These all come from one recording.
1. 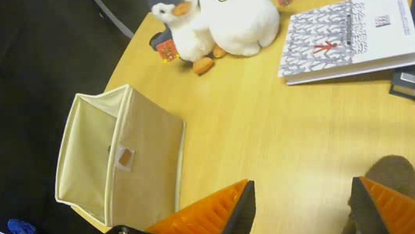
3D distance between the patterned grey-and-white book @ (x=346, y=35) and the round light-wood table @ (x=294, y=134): 207 millimeters
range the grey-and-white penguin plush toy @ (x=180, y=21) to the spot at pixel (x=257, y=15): 151 millimeters
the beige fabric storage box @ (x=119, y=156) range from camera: 380 millimeters
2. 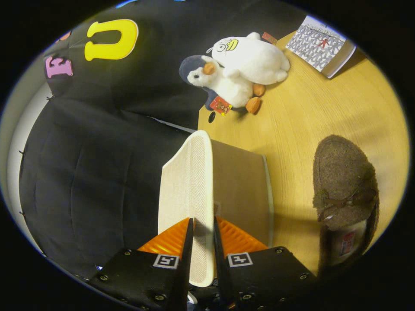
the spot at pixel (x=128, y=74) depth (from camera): 436 millimeters
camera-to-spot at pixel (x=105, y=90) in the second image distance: 514 millimeters
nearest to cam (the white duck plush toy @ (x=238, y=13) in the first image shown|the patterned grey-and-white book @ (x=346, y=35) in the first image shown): the patterned grey-and-white book
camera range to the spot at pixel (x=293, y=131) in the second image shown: 212 millimeters
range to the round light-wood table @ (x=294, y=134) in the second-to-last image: 397 millimeters
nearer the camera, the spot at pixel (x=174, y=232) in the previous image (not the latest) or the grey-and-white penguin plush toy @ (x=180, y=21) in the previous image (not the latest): the spot at pixel (x=174, y=232) in the previous image (not the latest)
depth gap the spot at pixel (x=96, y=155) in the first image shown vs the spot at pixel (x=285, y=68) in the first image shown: 120 millimeters
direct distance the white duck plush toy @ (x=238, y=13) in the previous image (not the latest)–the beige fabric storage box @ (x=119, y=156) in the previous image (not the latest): 347 millimeters
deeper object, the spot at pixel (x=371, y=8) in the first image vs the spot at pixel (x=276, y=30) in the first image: the spot at pixel (x=276, y=30) in the first image
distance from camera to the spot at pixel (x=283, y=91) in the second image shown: 247 millimeters
